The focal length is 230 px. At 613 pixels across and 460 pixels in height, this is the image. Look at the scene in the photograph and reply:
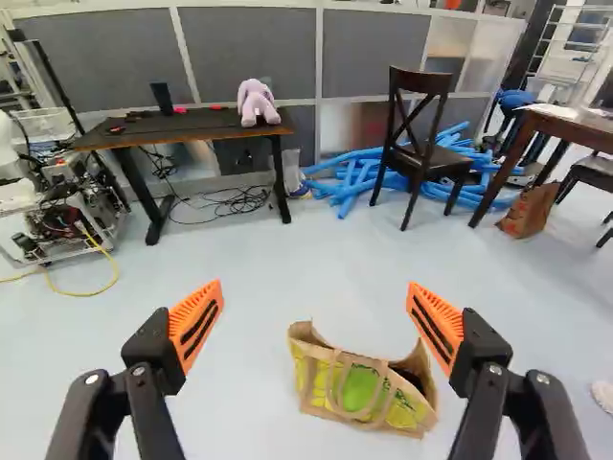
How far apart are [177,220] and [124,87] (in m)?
0.916

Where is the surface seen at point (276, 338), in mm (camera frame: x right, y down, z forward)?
(-173, 444, 1015)

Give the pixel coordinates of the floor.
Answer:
(250, 269)

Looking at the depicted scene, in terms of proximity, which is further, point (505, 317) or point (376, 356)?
point (505, 317)

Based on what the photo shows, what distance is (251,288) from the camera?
3.973 feet

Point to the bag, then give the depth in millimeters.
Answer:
[361, 388], 748 millimeters

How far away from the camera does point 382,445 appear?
2.454 ft

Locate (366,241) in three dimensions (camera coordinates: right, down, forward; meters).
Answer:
(0.336, 0.013, 1.501)

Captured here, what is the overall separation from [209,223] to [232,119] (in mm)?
715

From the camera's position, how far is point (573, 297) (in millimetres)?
1182

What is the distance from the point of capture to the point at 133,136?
43.86 inches

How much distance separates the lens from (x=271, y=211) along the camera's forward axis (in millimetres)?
1749

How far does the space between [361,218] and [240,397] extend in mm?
1277

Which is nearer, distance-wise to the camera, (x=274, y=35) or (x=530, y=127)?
(x=530, y=127)

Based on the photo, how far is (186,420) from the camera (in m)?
0.790

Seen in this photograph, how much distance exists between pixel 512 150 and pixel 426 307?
5.281ft

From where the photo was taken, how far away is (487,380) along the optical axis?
99 mm

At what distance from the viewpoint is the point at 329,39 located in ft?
5.222

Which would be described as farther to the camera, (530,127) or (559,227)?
(559,227)
